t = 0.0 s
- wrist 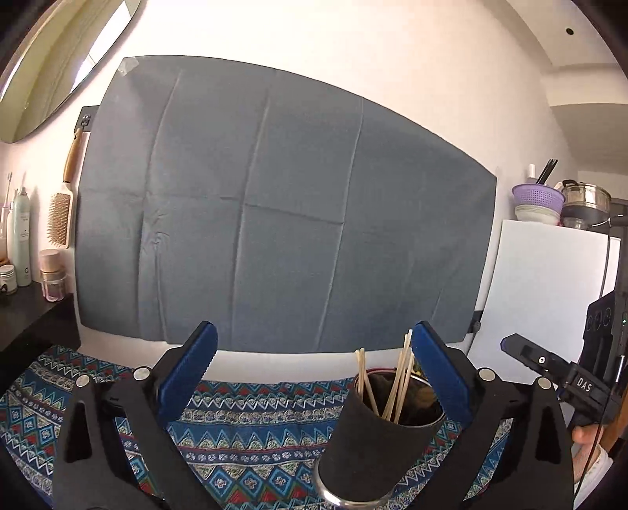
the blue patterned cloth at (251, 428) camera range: 0.283 meters
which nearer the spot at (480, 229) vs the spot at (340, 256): the spot at (340, 256)
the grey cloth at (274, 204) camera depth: 0.445 meters
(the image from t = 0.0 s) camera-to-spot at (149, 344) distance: 0.407 meters
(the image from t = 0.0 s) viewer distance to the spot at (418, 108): 0.508 meters
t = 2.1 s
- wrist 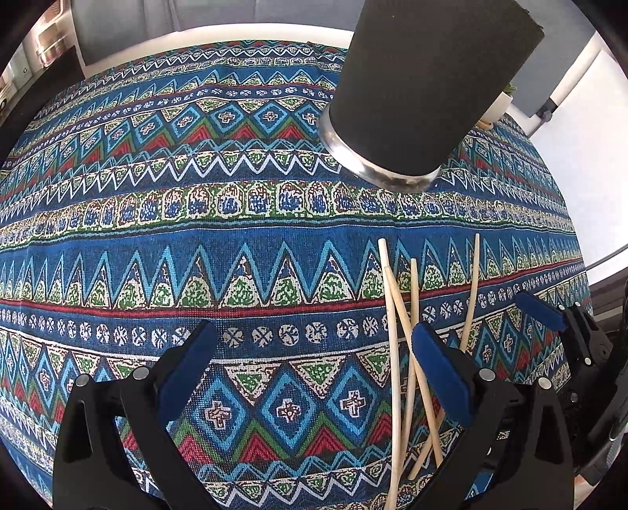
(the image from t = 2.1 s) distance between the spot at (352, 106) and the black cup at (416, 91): 0.049 meters
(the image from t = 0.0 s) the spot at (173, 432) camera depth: 0.222 meters
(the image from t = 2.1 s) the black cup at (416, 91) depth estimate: 0.100 meters
